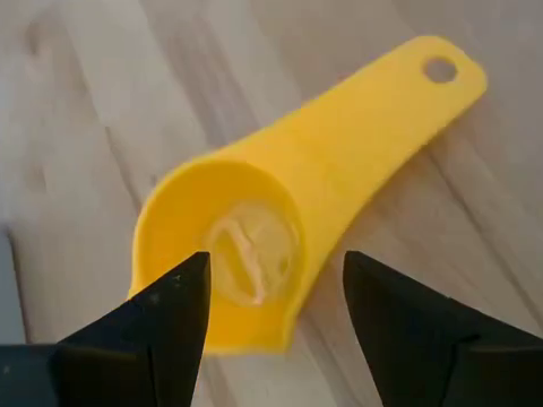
what in-plane offset gets the end effector aligned with the yellow measuring cup at x=258, y=215 in the wrist cam view
=> Left 0.3 inches / up 0.2 inches
